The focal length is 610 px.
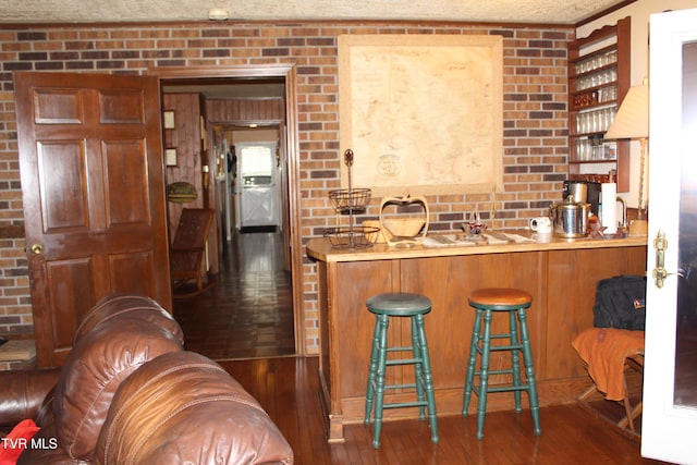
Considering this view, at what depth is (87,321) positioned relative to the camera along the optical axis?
232 centimetres

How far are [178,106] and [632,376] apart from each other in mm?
6363

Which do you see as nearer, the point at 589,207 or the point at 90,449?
the point at 90,449

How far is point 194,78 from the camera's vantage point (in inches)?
180

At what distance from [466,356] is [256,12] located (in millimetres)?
2705

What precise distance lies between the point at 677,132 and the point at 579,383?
62.3 inches

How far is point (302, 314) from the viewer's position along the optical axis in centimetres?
470

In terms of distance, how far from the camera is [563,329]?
140 inches

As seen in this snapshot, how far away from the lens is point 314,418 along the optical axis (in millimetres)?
3506

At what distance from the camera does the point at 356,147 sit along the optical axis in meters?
4.61

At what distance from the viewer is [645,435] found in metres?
2.88

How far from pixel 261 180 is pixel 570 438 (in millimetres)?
12398

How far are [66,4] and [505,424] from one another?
3.73m

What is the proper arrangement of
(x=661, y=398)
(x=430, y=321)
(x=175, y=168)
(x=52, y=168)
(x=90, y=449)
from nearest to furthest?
(x=90, y=449) → (x=661, y=398) → (x=430, y=321) → (x=52, y=168) → (x=175, y=168)

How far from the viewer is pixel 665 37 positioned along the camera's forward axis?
2762mm

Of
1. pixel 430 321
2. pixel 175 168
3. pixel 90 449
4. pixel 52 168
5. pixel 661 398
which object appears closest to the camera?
pixel 90 449

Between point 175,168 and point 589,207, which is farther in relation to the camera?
point 175,168

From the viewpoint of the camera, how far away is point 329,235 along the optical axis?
4.17m

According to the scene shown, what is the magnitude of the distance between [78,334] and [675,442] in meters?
2.67

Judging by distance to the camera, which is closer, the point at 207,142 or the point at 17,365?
the point at 17,365

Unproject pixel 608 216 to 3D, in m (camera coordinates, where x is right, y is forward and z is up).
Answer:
(1.54, 3.62, 0.10)

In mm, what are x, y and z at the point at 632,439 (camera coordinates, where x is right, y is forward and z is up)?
(1444, 3098, -1053)

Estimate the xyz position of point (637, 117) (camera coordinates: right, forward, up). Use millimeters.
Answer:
(1667, 3510, 666)
